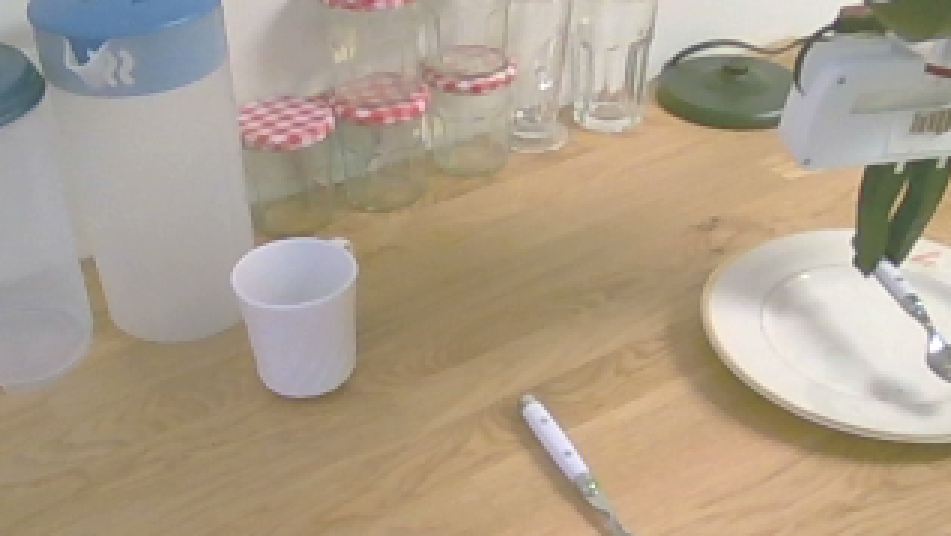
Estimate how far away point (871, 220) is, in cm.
79.4
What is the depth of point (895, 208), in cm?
78.4
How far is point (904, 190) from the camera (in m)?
0.78
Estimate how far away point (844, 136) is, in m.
0.73
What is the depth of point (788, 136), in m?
0.73
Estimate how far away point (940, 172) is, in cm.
77.5
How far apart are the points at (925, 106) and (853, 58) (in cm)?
6.7
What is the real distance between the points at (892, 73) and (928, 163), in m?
0.09
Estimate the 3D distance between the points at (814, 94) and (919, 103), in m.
0.08
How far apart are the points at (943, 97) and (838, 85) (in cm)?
8.0
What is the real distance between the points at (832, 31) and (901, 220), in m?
0.17
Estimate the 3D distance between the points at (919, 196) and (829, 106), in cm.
12.0
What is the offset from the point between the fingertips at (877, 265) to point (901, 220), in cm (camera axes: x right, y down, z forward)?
0.7, -2.9, -2.7
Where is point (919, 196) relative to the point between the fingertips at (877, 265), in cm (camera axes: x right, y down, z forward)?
1.3, -4.3, -4.5
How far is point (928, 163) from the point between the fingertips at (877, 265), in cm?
8.9
